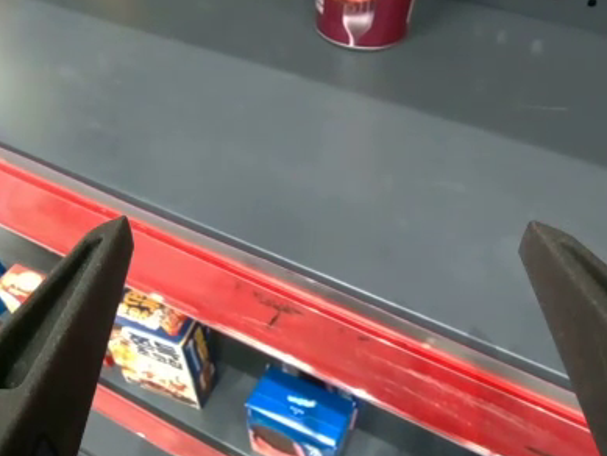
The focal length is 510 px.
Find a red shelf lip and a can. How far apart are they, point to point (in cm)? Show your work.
Red shelf lip: at (256, 300), depth ≈ 27.2 cm
Can: at (364, 0), depth ≈ 35.1 cm
Gap in the image plane ≈ 21.1 cm
Depth gap = 35.1 - 27.2 = 7.9 cm
Straight-line distance = √(gap in the image plane² + depth gap²) = √(21.1² + 7.9²) = 22.5 cm
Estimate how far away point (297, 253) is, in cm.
26.3
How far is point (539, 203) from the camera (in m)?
0.292
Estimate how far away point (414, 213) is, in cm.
28.2
